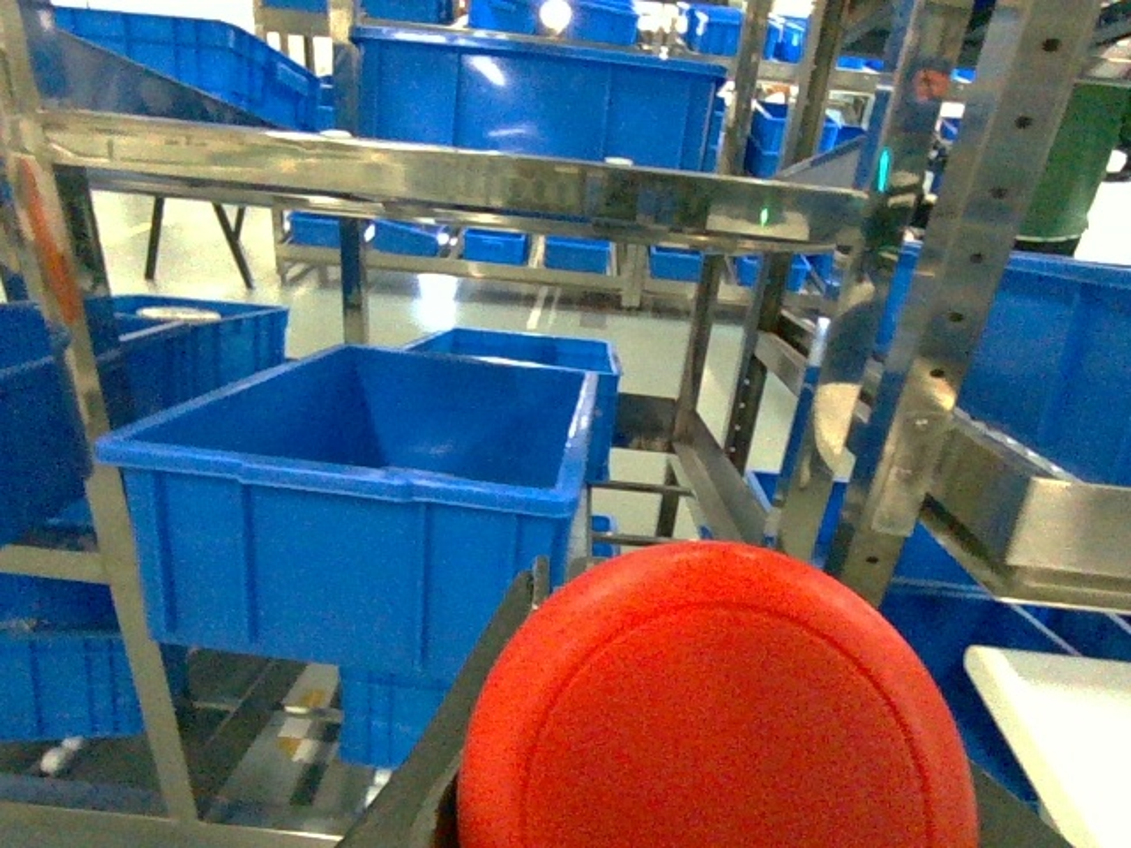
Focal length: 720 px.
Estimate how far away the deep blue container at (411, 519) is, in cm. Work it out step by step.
Real size: about 31.9 cm
Edge pixels: (127, 486), (567, 537)
Size in the image = sqrt((567 - 127)^2 + (537 - 486)^2) = 443 px
Depth = focal length * real size / size in the image = 720 * 31.9 / 443 = 51.8 cm
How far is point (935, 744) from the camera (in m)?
0.060
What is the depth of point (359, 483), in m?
0.487
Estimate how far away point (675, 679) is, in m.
0.062
